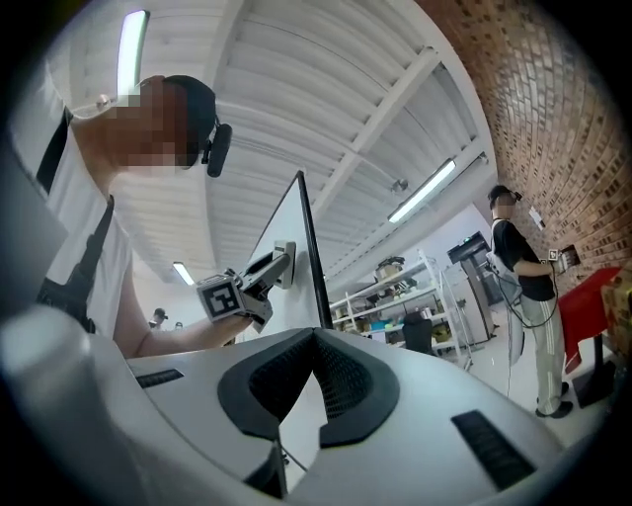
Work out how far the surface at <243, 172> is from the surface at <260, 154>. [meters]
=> 0.30 meters
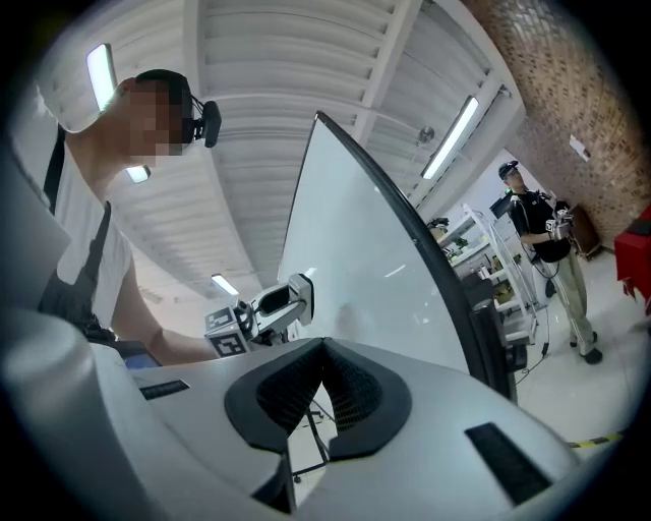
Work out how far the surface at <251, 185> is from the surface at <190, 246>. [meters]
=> 1.61 meters
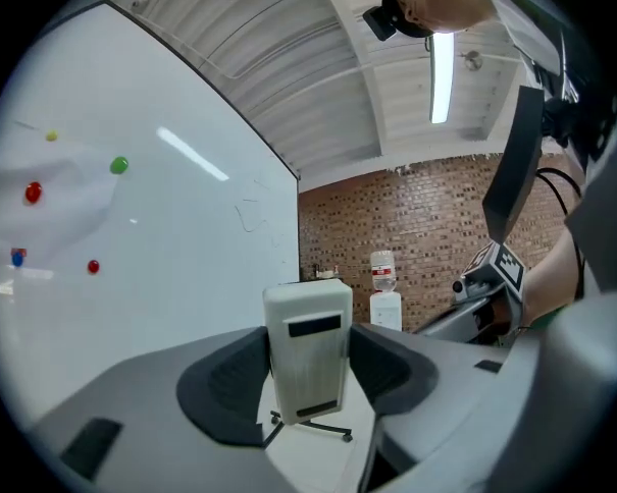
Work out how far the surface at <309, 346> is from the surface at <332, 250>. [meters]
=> 2.09 meters
